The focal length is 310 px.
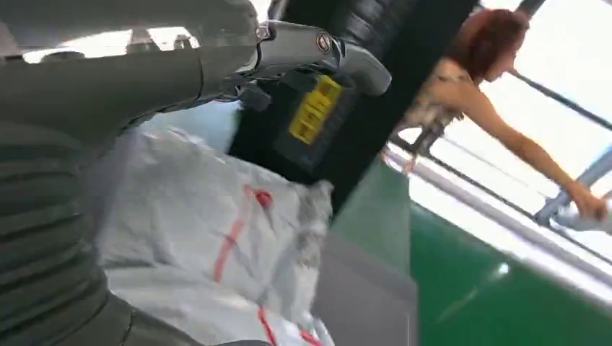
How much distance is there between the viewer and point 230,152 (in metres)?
0.333

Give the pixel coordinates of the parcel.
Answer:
(217, 231)

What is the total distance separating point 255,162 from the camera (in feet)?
1.079
